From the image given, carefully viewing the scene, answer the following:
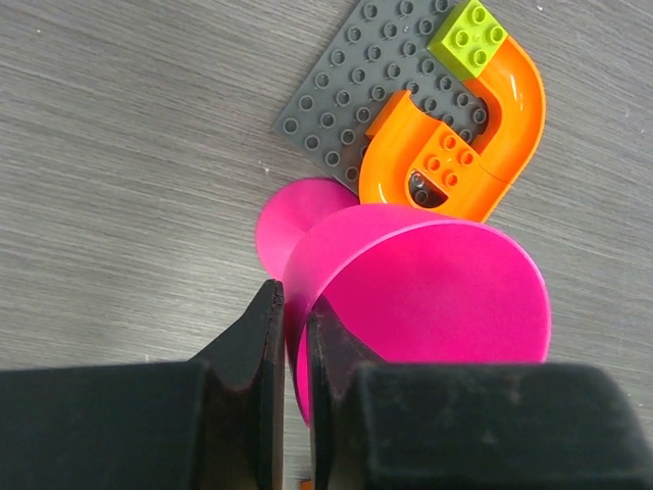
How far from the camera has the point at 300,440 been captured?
1.069 ft

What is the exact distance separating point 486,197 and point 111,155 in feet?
0.759

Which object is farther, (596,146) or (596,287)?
(596,287)

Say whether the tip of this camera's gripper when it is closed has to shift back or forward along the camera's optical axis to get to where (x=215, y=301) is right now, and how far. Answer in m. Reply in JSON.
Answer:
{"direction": "forward", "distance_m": 0.133}

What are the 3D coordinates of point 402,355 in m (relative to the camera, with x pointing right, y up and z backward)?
(0.031, -0.045, -0.181)

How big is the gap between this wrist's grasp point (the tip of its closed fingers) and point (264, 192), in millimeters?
138

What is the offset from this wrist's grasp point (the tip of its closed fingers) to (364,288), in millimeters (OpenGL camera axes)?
(26, 0, -41)

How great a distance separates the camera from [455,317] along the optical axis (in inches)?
6.66

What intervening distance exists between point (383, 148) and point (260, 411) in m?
0.220

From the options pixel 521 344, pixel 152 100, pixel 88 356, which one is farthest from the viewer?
pixel 88 356

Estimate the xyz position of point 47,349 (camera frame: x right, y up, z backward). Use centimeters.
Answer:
(-17.0, -6.4, -25.9)

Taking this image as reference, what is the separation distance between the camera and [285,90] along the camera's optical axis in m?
0.262

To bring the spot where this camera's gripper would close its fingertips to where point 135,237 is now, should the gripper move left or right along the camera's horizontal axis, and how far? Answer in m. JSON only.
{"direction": "left", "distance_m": 0.105}

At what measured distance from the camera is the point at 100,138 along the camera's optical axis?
24.0 cm

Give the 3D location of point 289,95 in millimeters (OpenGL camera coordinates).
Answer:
(-23, 90, -264)

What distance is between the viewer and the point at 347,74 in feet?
0.860

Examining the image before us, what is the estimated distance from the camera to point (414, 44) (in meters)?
0.262

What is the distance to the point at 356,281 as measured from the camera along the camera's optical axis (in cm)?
19.1

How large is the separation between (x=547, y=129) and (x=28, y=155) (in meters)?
0.334

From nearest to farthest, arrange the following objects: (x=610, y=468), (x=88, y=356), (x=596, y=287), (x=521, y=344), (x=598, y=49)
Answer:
(x=610, y=468) → (x=521, y=344) → (x=88, y=356) → (x=598, y=49) → (x=596, y=287)

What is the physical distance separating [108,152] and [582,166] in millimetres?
329

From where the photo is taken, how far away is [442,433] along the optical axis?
0.105ft

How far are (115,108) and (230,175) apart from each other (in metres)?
0.072

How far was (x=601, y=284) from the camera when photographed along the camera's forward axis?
372mm

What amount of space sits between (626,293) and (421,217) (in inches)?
13.54

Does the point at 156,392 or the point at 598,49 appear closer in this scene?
the point at 156,392

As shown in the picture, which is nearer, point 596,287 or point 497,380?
point 497,380
